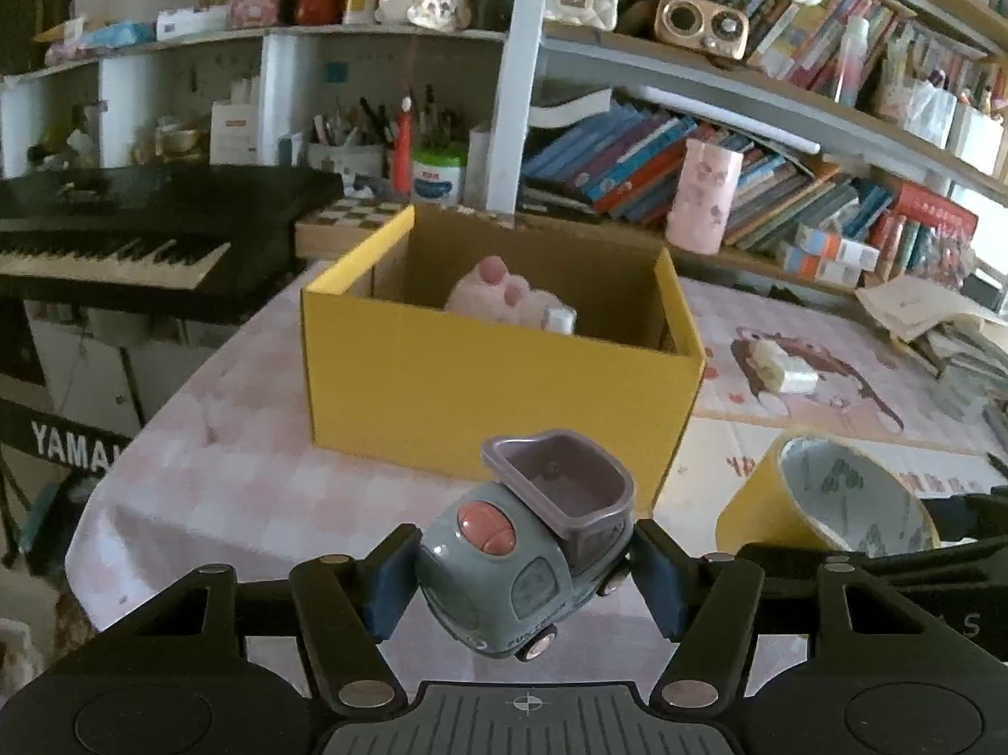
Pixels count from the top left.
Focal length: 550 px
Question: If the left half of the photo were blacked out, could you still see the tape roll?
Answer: yes

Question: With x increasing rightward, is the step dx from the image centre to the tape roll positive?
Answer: yes

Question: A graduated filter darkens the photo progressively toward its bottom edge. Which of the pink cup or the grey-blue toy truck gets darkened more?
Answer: the grey-blue toy truck

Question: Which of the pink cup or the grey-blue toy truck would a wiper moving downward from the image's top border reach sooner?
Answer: the pink cup

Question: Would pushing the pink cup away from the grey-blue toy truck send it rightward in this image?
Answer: yes

